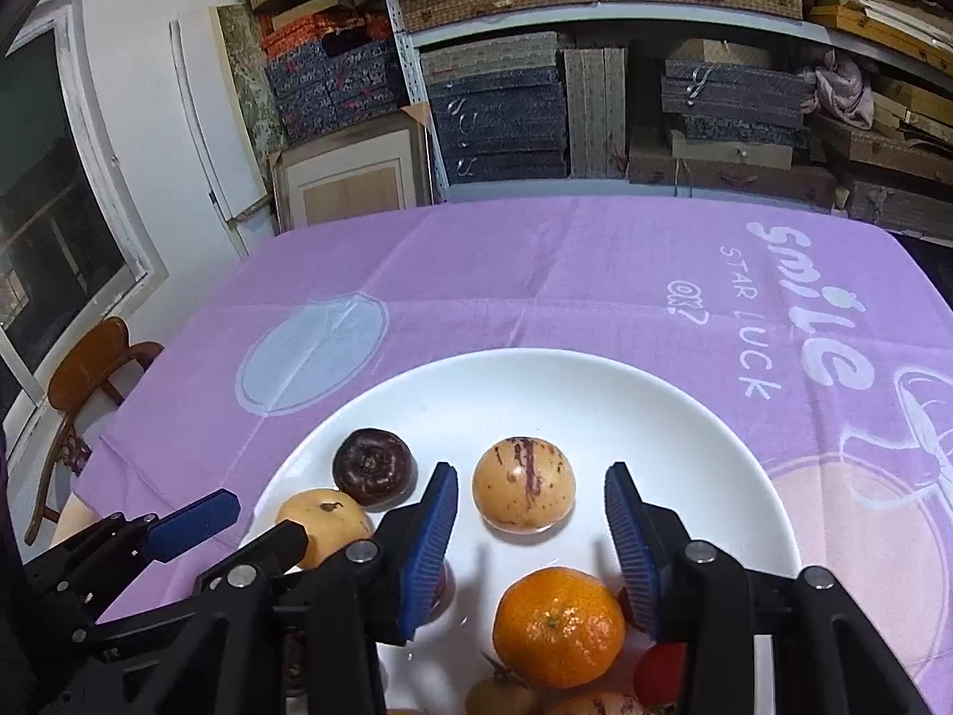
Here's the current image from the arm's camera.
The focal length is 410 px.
Could you tell me the width of the speckled yellow fruit located at (x=523, y=480)? Answer in a sentence. The estimated width of the speckled yellow fruit located at (x=523, y=480) is 4.3 cm.
Which is the closer of the two, the large orange or the speckled yellow fruit located at (x=523, y=480)? Answer in a sentence. In this photo, of the large orange and the speckled yellow fruit located at (x=523, y=480), the one closer to the camera is the large orange.
